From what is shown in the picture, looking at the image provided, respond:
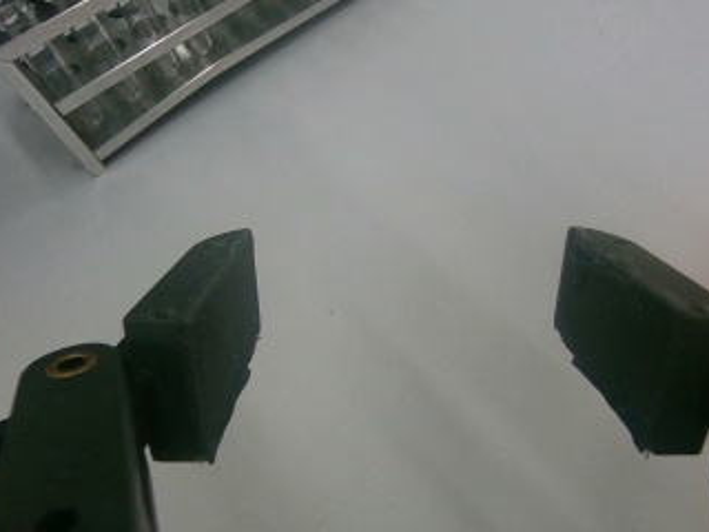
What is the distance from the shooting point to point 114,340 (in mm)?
204

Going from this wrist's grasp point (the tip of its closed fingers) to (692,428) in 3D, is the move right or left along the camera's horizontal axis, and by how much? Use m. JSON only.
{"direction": "right", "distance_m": 0.039}

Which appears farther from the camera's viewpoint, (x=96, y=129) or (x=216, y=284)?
(x=96, y=129)

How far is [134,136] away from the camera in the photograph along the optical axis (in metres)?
0.264

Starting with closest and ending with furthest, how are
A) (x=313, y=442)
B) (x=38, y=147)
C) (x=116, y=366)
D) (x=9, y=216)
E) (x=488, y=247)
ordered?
(x=116, y=366) < (x=313, y=442) < (x=488, y=247) < (x=9, y=216) < (x=38, y=147)

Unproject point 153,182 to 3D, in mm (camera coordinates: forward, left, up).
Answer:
(245, 100, 42)

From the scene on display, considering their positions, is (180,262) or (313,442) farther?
(313,442)

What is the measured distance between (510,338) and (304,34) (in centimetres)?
21.7

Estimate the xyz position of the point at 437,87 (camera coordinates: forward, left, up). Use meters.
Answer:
(0.252, -0.044, 0.094)

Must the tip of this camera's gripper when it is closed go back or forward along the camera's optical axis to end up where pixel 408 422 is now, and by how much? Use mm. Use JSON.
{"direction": "forward", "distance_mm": 60}

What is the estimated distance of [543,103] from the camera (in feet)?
0.778

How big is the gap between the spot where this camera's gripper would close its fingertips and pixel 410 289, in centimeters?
8.6

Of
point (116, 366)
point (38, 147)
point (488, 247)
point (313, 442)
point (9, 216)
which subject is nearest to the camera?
point (116, 366)

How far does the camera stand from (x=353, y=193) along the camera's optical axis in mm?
225

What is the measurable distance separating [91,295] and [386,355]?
0.439 ft

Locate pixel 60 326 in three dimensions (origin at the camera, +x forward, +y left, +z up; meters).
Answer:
(0.211, 0.126, -0.026)

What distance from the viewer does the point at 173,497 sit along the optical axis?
17.0 cm

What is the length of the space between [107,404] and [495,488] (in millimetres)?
135

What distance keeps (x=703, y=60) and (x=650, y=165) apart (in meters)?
0.079

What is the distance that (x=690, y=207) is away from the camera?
0.648 feet

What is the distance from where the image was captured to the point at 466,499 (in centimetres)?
15.7

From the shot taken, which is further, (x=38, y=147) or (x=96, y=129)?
(x=38, y=147)

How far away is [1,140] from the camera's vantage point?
276 millimetres

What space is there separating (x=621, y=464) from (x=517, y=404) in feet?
0.122

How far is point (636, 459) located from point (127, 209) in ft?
0.784

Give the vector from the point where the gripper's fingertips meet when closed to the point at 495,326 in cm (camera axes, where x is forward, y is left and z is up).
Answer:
(7.2, -4.1, -1.7)

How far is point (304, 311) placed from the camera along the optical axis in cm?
19.9
